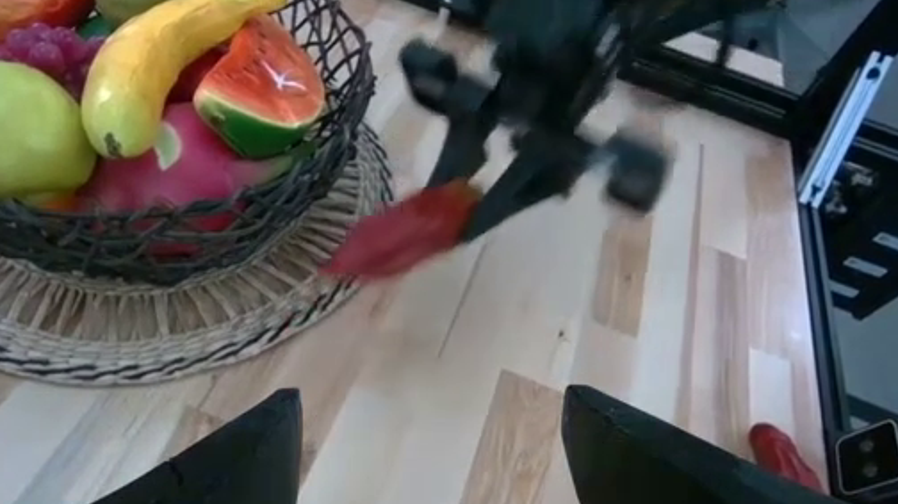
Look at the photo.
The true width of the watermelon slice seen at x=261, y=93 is 6.4 centimetres.
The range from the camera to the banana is 31.5 centimetres.
